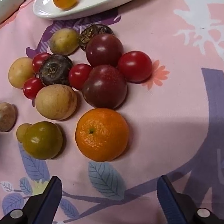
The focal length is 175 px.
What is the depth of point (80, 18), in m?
0.22
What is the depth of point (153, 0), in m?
0.19
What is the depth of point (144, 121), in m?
0.15
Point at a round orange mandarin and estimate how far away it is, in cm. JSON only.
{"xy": [102, 133], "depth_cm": 13.1}
